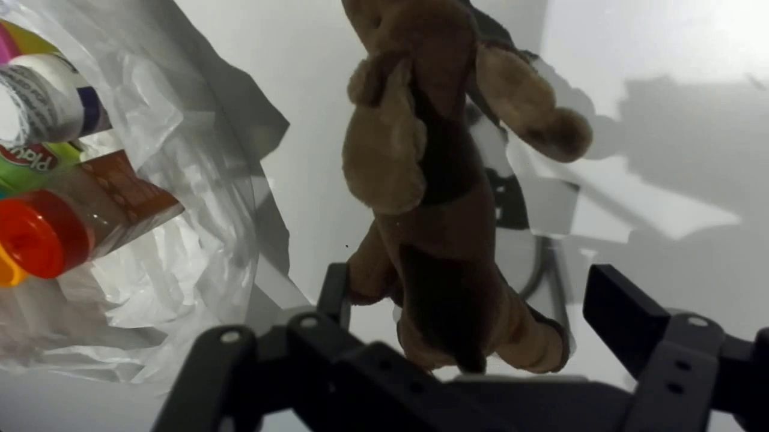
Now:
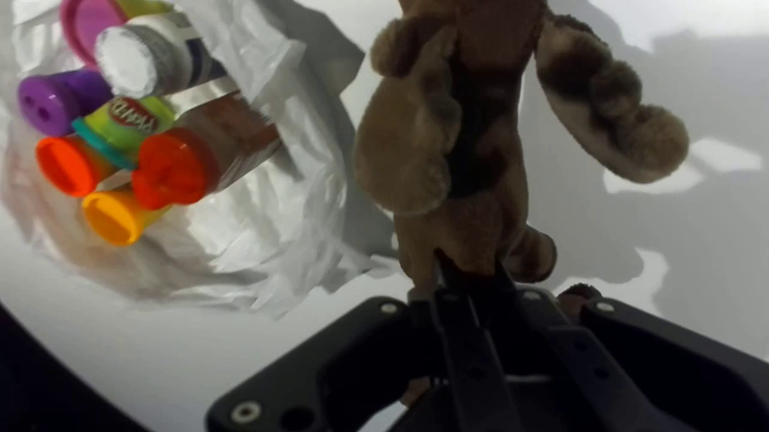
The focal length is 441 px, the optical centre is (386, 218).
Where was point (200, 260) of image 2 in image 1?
[99, 307]
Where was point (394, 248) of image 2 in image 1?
hidden
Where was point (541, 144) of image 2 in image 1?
hidden
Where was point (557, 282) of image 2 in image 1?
hidden
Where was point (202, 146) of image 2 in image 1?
[68, 215]
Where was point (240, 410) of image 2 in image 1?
on the gripper
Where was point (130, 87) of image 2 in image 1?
[2, 136]
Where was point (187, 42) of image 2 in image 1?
[79, 90]
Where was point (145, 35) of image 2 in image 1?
[22, 81]
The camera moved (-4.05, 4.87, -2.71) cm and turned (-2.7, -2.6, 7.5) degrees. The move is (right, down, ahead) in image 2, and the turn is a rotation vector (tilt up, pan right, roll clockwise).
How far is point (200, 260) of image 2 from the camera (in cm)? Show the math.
In image 1: (99, 307)
Lens distortion: small
Corrected for the turn = (99, 307) rotated by (2.7, 2.6, -7.5) degrees = (141, 317)
Parallax in x = 141 - 200 = -59 px
Pixels from centre = 141 - 386 = -245 px
Depth = (focal length * move right - pixels from centre * move ahead) / parallax = (441 * (-4.05) - (-245) * (-2.71)) / (-59) = (-1786.05 - 663.95) / (-59) = -2450 / (-59) = 41.5 cm
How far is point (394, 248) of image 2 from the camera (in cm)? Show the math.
In image 1: hidden, so can't triangulate
Estimated depth: about 37.0 cm
